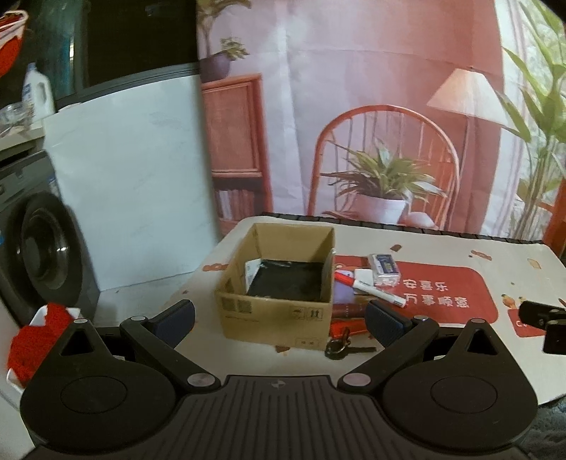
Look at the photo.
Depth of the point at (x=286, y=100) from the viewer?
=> Roughly 24.3 inches from the viewpoint.
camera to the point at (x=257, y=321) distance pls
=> It's 13.3 inches away.
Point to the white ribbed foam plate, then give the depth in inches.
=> I don't see any white ribbed foam plate in this image.
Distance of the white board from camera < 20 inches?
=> no
